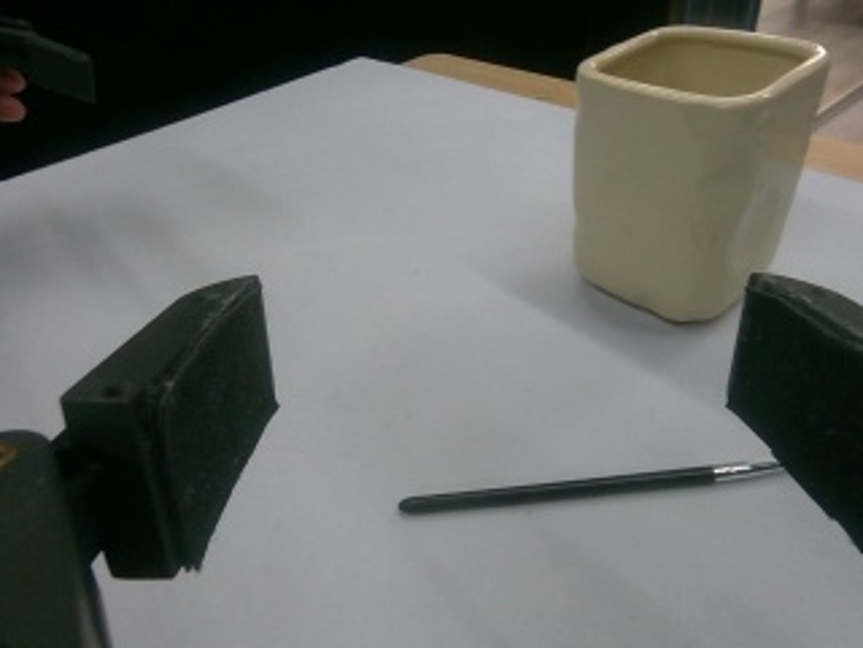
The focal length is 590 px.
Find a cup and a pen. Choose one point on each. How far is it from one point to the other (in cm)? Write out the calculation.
Cup: at (680, 217), depth ≈ 23.5 cm
Pen: at (705, 476), depth ≈ 20.9 cm
Offset across the image ≈ 9.8 cm
Depth offset = 23.5 − 20.9 = 2.6 cm
Distance = √(offset across the image² + depth offset²) = √(9.8² + 2.6²) = 10.1 cm
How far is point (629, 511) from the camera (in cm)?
20.4
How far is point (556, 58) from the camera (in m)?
1.364
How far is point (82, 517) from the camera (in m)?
0.063
